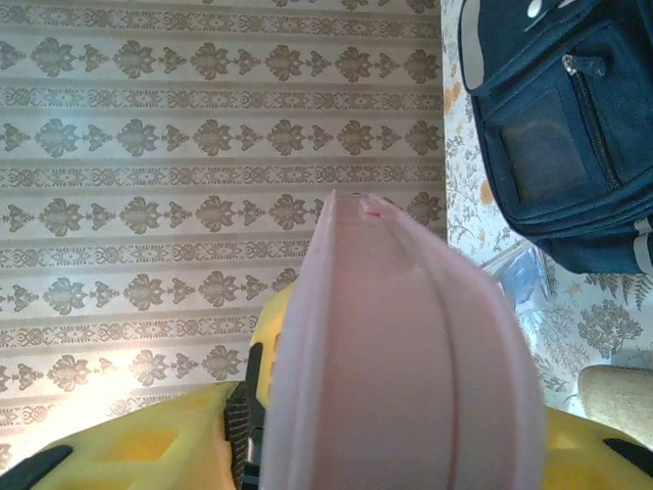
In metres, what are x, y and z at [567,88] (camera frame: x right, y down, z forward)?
(0.180, -0.118, 0.297)

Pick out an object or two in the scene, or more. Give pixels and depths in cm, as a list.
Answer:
- walls (153, 153): 72.9 cm

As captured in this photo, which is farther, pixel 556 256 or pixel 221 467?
pixel 556 256

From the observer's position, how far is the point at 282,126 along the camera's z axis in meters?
0.759

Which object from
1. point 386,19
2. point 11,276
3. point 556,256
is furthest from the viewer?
point 386,19

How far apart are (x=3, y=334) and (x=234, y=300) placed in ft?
1.336

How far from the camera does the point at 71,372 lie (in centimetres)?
72.1

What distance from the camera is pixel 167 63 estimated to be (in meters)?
0.727

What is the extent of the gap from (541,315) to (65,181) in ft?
2.596

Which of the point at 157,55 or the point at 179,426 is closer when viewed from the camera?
the point at 179,426

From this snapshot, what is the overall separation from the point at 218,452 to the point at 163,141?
75.6 cm

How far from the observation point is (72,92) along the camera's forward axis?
2.313 ft

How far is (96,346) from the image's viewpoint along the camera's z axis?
72.5 centimetres

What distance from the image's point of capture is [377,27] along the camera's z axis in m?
0.777

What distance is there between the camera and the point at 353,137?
778mm

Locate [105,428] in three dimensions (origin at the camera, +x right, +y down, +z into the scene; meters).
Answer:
(-0.039, 0.032, 0.069)

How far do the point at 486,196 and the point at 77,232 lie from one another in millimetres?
703

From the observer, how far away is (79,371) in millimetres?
722
